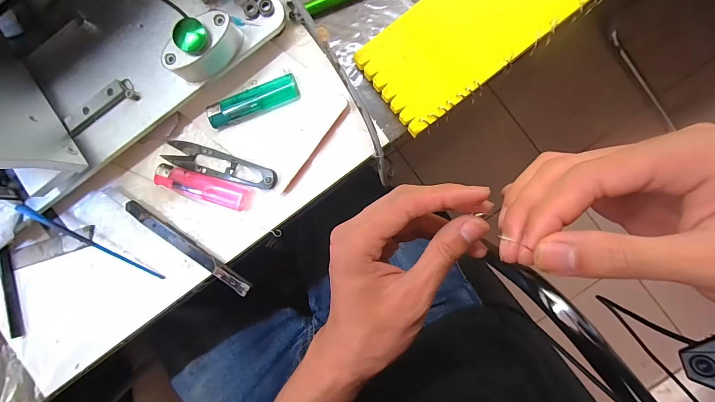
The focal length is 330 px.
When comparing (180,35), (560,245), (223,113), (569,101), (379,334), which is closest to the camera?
(560,245)

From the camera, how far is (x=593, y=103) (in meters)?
0.927

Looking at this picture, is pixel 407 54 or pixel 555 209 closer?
pixel 555 209

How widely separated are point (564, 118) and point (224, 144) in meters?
1.039

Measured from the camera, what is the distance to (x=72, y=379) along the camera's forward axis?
0.976 ft

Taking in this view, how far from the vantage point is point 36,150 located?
0.229m

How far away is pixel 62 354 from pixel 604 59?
1.203 meters

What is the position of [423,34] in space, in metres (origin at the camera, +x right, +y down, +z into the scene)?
(0.051, -0.129, 0.257)

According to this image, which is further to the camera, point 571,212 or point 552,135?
point 552,135

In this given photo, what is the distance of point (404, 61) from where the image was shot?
0.844 feet

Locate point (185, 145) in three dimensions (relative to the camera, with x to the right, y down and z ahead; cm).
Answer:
(-14.8, -4.8, 28.4)

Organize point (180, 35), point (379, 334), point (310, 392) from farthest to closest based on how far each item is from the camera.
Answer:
point (180, 35)
point (310, 392)
point (379, 334)

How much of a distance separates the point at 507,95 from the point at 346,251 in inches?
42.11

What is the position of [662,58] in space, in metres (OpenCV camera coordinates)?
(0.768, -0.360, 0.834)

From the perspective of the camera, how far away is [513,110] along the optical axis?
1070 mm

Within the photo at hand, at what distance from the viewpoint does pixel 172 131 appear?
0.929ft

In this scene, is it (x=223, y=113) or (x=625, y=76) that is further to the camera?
(x=625, y=76)

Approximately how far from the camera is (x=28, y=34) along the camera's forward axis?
0.273m

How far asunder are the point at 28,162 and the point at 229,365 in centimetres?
29.1

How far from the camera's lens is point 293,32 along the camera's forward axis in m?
0.277

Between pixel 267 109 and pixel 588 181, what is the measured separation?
232 mm

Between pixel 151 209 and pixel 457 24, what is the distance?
294 millimetres

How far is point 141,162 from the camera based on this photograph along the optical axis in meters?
0.292
